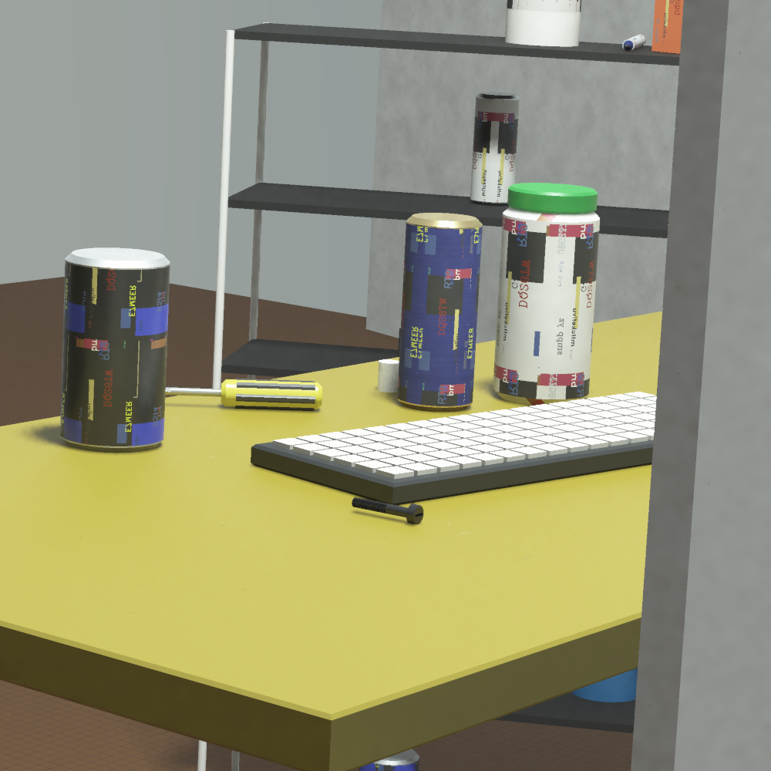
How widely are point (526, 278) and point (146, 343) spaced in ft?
1.096

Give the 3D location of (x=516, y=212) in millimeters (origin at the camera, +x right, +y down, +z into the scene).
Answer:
(92, -122, 1954)

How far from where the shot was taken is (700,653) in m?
1.103

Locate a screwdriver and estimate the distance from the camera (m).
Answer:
(261, 394), 1.895 m

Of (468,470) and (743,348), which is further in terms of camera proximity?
(468,470)

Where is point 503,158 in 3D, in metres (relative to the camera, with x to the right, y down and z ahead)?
(0.143, -0.274, 3.340)

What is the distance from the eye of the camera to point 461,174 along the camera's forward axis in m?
6.995

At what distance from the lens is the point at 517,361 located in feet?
6.437

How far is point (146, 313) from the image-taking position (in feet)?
5.668

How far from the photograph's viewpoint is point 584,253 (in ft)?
6.399

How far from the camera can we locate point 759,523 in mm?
1126

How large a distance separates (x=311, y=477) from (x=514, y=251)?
0.339 metres

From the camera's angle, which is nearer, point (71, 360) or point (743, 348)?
point (743, 348)

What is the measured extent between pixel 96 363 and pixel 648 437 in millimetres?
361

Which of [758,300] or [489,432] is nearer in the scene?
[758,300]

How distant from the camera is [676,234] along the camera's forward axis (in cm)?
107.2

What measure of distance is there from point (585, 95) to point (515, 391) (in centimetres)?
467.8

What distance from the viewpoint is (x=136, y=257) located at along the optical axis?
173.8 centimetres
